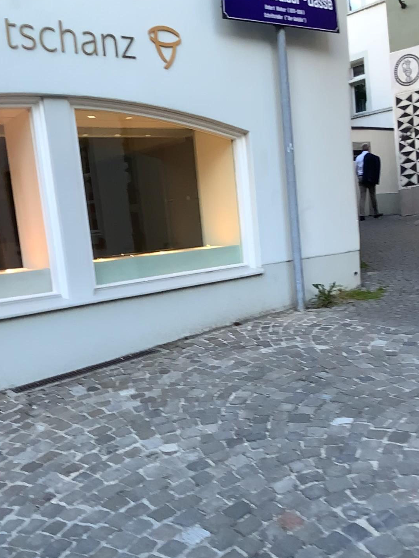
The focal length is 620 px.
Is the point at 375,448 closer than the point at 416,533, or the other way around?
the point at 416,533

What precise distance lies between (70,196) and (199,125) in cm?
125

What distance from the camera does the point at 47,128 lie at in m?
4.22

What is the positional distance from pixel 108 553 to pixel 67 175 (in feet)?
8.97

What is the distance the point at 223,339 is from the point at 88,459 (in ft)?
6.29

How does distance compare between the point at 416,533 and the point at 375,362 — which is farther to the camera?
the point at 375,362

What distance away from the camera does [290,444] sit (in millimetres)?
2815

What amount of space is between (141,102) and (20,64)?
88 centimetres

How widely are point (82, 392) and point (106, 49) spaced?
2350mm

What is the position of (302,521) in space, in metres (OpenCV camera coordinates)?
(0.34, 0.88, 2.23)

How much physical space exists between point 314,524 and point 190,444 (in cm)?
89

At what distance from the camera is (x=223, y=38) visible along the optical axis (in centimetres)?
497

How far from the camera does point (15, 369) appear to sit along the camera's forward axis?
4034mm

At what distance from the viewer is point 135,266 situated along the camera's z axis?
482 centimetres

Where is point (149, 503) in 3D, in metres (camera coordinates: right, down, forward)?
(-0.24, 0.91, 2.49)

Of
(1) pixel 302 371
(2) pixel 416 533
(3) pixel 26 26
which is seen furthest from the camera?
(3) pixel 26 26

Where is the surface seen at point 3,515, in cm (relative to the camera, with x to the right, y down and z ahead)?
(-84, 96, 251)

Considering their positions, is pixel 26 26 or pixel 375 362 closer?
pixel 375 362

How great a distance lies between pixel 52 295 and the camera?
4.26 metres

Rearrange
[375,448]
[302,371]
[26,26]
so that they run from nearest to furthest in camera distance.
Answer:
[375,448] → [302,371] → [26,26]

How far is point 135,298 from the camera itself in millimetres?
4572

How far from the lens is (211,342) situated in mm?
4624

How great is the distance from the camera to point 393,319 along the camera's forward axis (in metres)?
4.70
